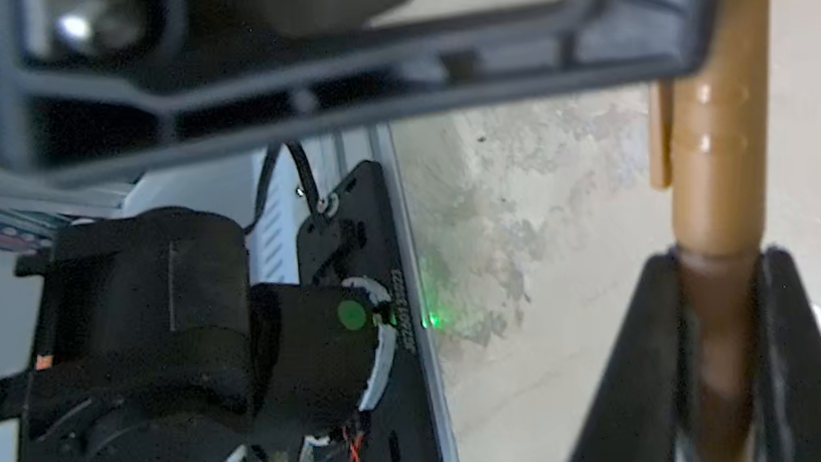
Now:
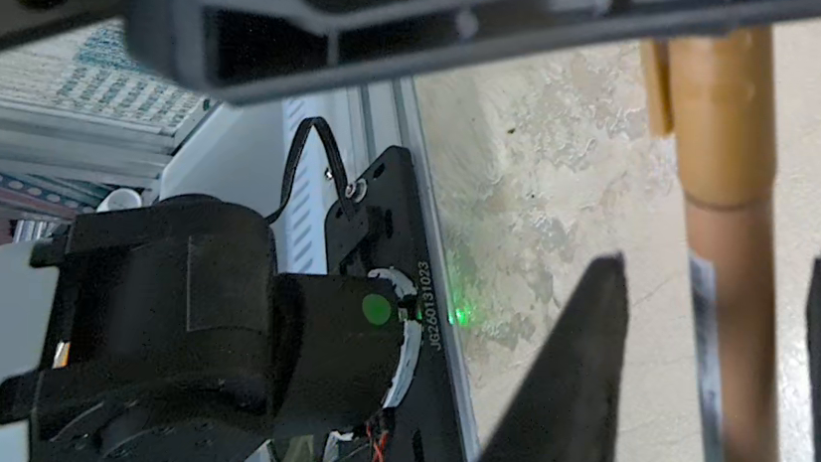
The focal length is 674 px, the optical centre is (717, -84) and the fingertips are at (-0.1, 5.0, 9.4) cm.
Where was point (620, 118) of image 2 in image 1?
[586, 121]
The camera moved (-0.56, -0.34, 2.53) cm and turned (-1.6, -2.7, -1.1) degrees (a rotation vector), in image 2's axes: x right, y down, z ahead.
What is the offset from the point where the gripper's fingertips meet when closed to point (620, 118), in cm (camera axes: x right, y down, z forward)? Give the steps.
In image 1: (586, 121)
Lens distortion: small
Corrected for the turn = (586, 121) rotated by (1.6, 2.7, 1.1) degrees = (616, 97)
Shift in y = 97 - 118 = -21 px
Pixels from centre = 97 - (-84) = 181 px
Depth = (focal length * move down - pixels from centre * move ahead) / shift = (674 * (-0.34) - 181 * 2.53) / (-21) = (-229.16 - 457.93) / (-21) = -687.09 / (-21) = 32.7 cm
Right of the camera ~ -4.7 cm
Down from the camera ~ 9.2 cm
Offset = (right, down, depth) - fingertips = (-4.7, 9.2, 32.7) - (-0.1, 5.0, 9.4) = (-4.6, 4.2, 23.3) cm
Between the fingers? no
